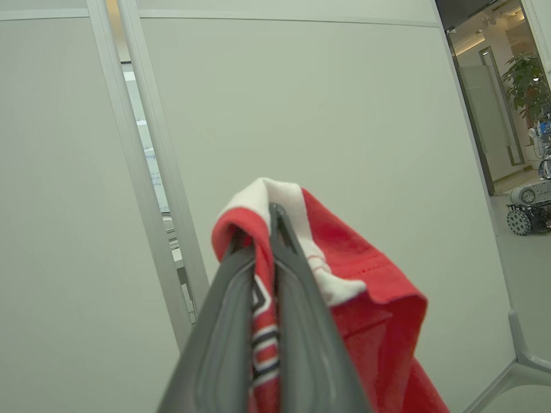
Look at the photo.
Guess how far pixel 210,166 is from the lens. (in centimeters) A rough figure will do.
It's roughly 56 cm from the lens.

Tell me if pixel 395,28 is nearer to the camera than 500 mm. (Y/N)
N

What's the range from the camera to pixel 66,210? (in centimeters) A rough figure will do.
Maybe 44 cm.

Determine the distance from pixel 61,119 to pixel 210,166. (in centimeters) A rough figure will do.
Best guess: 28 cm.

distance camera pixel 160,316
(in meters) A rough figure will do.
Estimated at 0.49 m.

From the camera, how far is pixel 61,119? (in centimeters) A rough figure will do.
It's 44 cm away.

